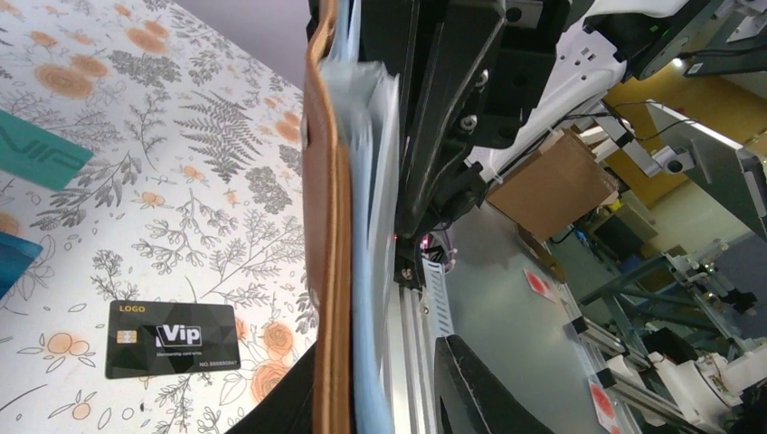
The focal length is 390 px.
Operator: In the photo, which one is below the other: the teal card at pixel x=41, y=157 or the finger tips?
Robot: The finger tips appear below the teal card at pixel x=41, y=157 in the photo.
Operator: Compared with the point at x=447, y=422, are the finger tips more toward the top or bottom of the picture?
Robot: The finger tips are nearer the top of the picture than the point at x=447, y=422.
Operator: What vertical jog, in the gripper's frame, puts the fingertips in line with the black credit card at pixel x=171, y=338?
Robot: In the end effector's frame, the vertical correction needed to align with the black credit card at pixel x=171, y=338 is 4.7 in down.
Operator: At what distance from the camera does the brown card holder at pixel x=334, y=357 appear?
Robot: Along the camera's viewing axis, the brown card holder is 2.4 in out.
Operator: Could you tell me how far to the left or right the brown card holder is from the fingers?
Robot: The lateral shift required before the jaws line up with the brown card holder is 0.4 in to the left.
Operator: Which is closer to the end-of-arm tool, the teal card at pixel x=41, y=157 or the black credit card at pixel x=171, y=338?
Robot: Given the teal card at pixel x=41, y=157 and the black credit card at pixel x=171, y=338, the closer one to the gripper is the black credit card.
